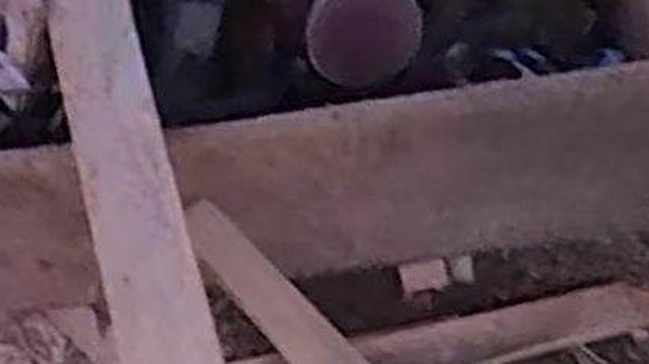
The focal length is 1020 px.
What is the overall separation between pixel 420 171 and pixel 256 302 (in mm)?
145

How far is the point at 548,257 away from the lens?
865mm

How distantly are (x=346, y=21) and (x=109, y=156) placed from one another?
0.236 metres

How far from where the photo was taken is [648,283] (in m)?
0.844

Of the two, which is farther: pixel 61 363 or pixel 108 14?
pixel 61 363

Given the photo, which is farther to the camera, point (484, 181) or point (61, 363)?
point (61, 363)

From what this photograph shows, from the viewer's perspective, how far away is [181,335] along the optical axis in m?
0.572

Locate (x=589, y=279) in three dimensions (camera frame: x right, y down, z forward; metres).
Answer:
(0.218, 0.081, 0.853)

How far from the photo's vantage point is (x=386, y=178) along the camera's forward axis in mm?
698

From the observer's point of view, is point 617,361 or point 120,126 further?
point 617,361

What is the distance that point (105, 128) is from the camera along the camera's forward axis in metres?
0.620

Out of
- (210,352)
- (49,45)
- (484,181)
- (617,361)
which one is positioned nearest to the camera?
(210,352)

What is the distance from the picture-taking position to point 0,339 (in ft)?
2.731

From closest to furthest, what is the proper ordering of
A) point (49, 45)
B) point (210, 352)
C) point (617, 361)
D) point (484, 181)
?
point (210, 352)
point (49, 45)
point (484, 181)
point (617, 361)

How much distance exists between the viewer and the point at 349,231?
75.3 centimetres

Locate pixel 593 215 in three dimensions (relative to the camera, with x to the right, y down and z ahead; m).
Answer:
(0.201, 0.025, 0.775)

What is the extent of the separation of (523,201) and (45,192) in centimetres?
34.3

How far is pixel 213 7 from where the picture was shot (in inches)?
30.17

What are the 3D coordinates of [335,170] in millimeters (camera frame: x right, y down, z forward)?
(7, -8, 682)

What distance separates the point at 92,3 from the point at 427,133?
233 mm

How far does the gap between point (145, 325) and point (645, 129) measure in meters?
0.355

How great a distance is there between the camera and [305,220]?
0.721 metres

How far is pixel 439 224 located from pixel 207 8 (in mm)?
238
